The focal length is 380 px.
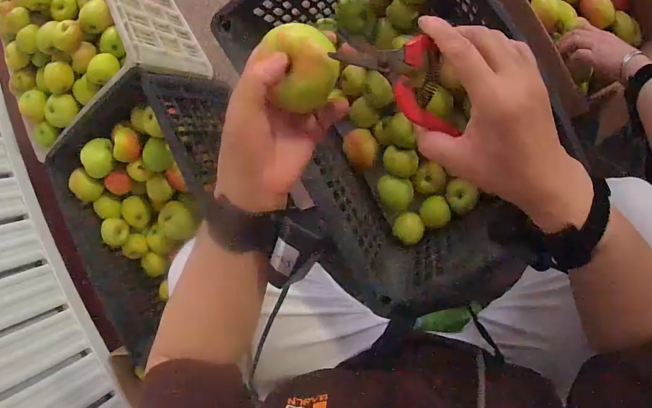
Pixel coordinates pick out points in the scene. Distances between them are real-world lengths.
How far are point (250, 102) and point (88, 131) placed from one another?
577 mm

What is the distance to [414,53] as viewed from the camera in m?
0.24

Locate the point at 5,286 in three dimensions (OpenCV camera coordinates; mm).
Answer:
(-741, 223, 657)

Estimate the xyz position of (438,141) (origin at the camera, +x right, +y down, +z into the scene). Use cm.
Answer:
(7.7, -4.0, 24.7)

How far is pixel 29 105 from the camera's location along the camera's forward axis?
0.59 metres

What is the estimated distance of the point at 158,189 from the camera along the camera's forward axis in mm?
702

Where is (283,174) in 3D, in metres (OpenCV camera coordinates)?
(-0.032, -0.022, 0.290)

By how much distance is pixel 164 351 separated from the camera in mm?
324

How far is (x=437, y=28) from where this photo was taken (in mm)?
228

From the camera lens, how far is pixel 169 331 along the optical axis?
32.0 cm

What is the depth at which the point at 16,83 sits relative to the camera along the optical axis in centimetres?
60.2

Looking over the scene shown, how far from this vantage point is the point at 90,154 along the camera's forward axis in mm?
633

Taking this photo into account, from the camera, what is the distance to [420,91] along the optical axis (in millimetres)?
244

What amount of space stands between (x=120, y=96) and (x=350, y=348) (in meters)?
0.57
